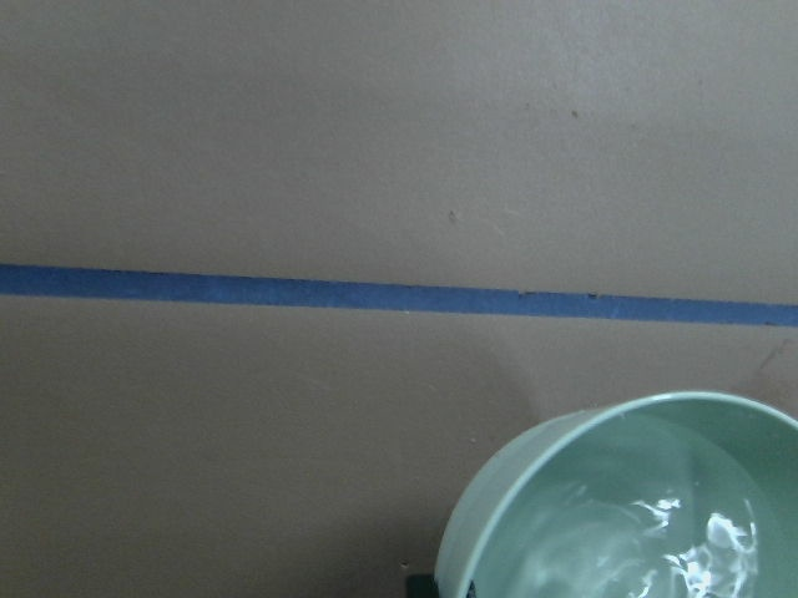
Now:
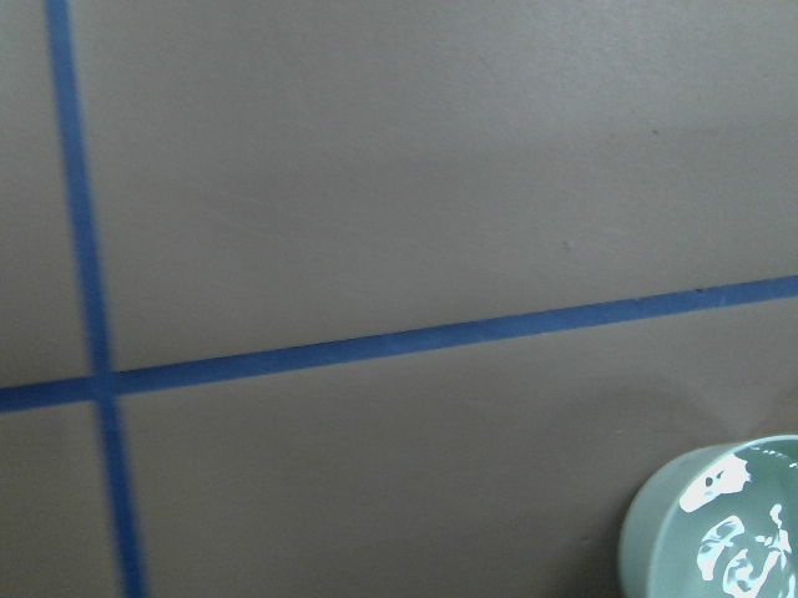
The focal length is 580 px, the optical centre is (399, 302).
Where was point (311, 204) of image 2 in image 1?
[149, 100]
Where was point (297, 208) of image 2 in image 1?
[130, 100]
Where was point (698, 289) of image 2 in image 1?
[591, 296]
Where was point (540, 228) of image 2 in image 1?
[425, 190]
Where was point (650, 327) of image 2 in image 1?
[530, 328]
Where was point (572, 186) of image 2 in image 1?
[471, 151]
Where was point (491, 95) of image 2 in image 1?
[397, 28]
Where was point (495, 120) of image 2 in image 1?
[396, 56]
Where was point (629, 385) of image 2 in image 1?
[494, 390]
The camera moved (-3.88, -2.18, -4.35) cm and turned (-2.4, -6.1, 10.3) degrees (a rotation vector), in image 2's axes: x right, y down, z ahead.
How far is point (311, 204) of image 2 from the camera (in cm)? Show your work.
In image 1: (149, 100)
Lens distortion: small
Corrected for the turn = (149, 100) rotated by (2.4, 6.1, -10.3) degrees = (183, 123)
Shift in x = 183 − 311 = -128 px
Pixels from centre = 183 − 399 = -216 px
Depth = (focal length × move right − pixels from centre × move ahead) / shift = (580 × (-3.88) − (-216) × (-4.35)) / (-128) = (-2250.4 − 939.6) / (-128) = -3190 / (-128) = 24.9 cm
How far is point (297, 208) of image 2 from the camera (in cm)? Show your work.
In image 1: (130, 100)
Lens distortion: small
Corrected for the turn = (130, 100) rotated by (2.4, 6.1, -10.3) degrees = (166, 127)
Shift in x = 166 − 297 = -131 px
Pixels from centre = 166 − 399 = -233 px
Depth = (focal length × move right − pixels from centre × move ahead) / shift = (580 × (-3.88) − (-233) × (-4.35)) / (-131) = (-2250.4 − 1013.55) / (-131) = -3263.95 / (-131) = 24.9 cm
